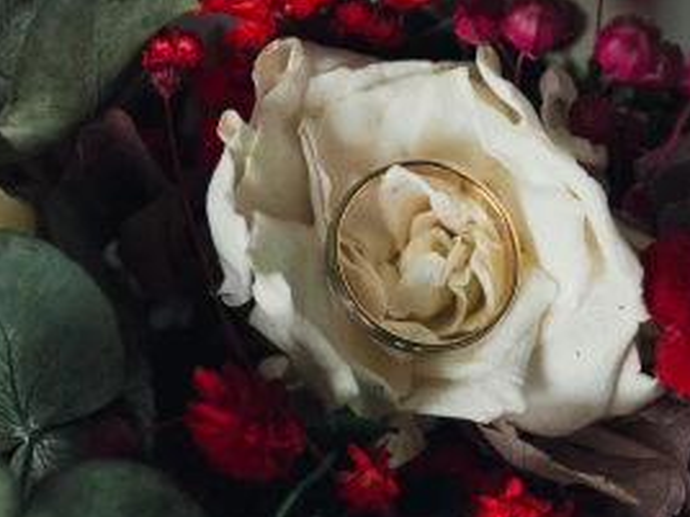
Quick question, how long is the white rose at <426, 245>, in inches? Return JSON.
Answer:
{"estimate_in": 2.3}
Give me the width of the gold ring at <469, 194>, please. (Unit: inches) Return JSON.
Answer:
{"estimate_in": 0.8}
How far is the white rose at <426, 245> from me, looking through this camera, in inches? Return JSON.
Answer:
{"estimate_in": 8.7}
